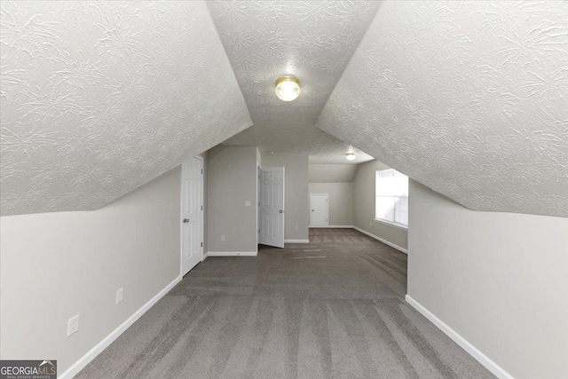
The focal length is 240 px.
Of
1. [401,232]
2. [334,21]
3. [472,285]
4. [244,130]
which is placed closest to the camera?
[334,21]

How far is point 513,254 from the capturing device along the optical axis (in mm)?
1713

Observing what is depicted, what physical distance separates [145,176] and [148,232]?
0.90 meters

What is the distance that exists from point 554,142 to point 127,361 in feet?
9.59

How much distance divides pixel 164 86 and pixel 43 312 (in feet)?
5.30

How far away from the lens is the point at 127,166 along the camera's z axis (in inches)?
68.0

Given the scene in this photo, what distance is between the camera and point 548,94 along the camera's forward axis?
0.91 metres

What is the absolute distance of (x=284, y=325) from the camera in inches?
93.0

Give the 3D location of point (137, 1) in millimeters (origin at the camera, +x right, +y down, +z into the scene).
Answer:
(-544, -697, 900)

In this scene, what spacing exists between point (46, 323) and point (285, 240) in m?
5.11

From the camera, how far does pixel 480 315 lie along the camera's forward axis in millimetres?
1925

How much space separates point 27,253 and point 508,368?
3230 mm

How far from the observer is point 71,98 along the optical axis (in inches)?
39.5

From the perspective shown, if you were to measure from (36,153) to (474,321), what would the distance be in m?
3.07

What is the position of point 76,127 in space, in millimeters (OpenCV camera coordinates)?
(-966, -290, 1132)

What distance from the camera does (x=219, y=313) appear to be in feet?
8.46

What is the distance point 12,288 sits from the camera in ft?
4.52

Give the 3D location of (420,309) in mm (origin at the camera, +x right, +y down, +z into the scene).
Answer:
(1472, 1295, 2625)

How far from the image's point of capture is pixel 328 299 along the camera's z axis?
2.93 metres

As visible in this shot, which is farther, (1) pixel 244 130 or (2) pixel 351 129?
(1) pixel 244 130

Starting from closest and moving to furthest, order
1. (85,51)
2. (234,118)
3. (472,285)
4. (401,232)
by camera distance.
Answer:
(85,51) < (472,285) < (234,118) < (401,232)

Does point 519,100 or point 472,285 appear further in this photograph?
point 472,285

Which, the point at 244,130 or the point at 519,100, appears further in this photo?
the point at 244,130
